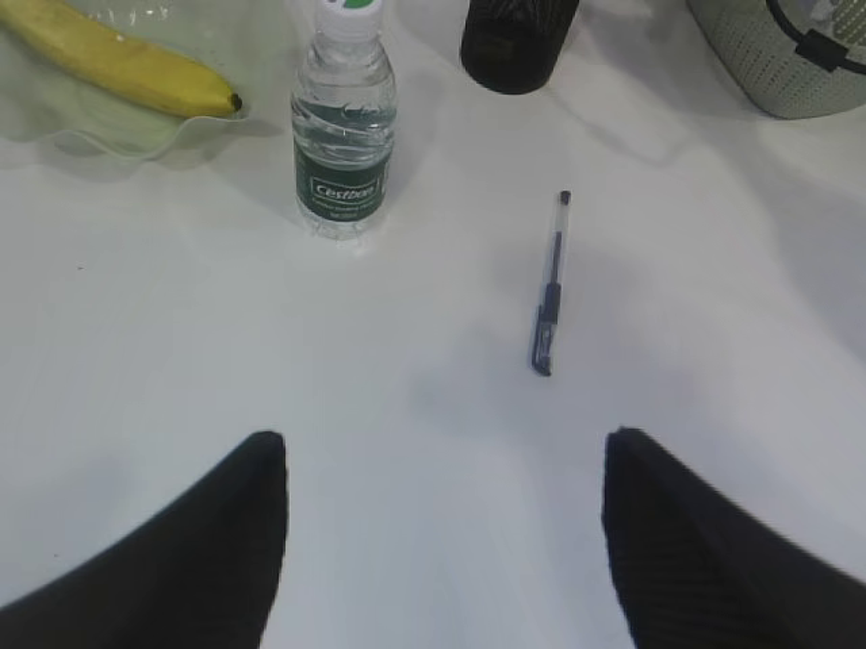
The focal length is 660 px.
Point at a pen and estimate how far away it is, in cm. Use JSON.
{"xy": [548, 311], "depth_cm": 44.3}
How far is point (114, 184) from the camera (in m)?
0.447
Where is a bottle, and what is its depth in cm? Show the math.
Location: (344, 98)
Edges: (292, 119), (394, 119)
Apparent span = 394 - 292 = 102 px
Real span ≈ 5.6 cm
Depth = focal length * real span / apparent span = 660 * 5.6 / 102 = 36.2 cm
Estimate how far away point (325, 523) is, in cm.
36.6
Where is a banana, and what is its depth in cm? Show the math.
Location: (133, 68)
Edges: (104, 89), (128, 37)
Apparent span = sqrt((128 - 104)^2 + (89 - 37)^2) = 57 px
Real span ≈ 3.8 cm
Depth = focal length * real span / apparent span = 660 * 3.8 / 57 = 44.0 cm
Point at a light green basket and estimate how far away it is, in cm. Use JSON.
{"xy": [799, 70], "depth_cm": 52.5}
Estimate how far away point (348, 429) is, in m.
0.392
